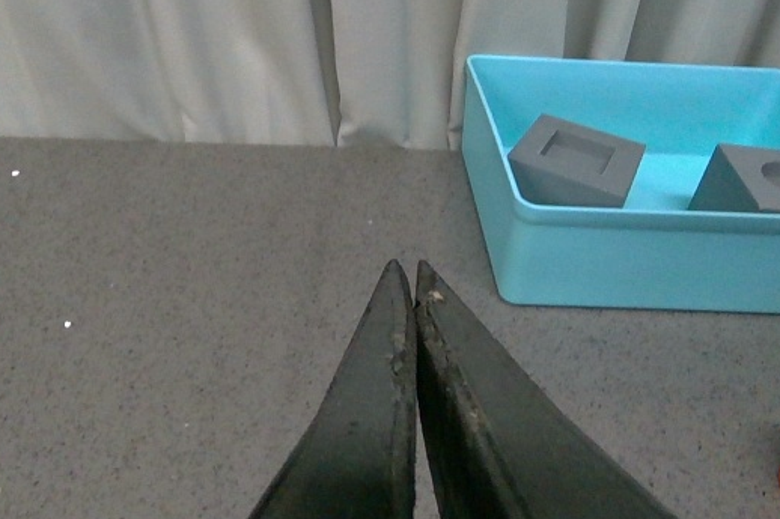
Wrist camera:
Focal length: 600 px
[request] Lateral offset direction of the box at 533,238 relative to the TCP: left or right?
[reply] right
[request] Tell me how far into the scene the box at 533,238 sits, measured from the camera. (Unit: millimetres) Leave out the unit.
[reply] 407
